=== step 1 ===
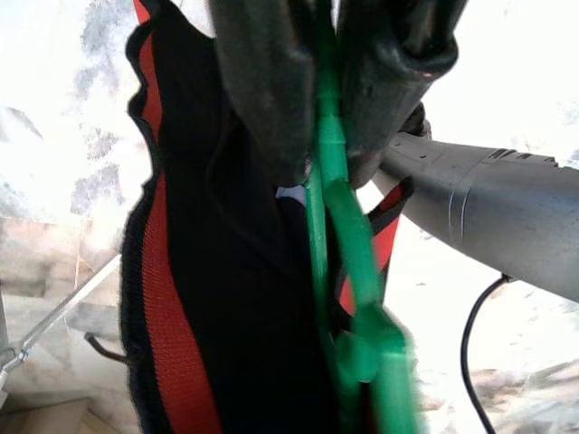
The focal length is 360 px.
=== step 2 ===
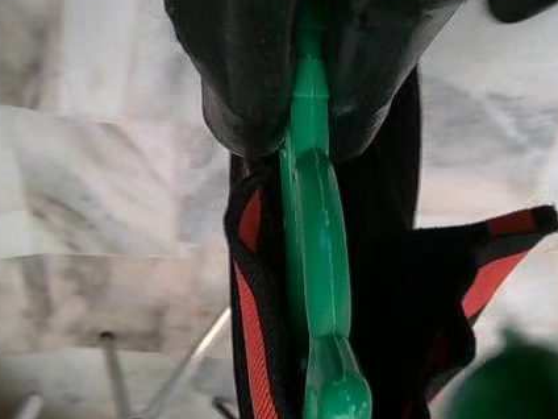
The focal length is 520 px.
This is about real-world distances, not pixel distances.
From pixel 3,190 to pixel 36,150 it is 0.131 meters.
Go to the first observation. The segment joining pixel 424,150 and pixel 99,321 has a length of 1.099 meters.
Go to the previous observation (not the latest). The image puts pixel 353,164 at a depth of 0.076 meters.
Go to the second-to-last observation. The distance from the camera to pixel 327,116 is 0.067 meters.
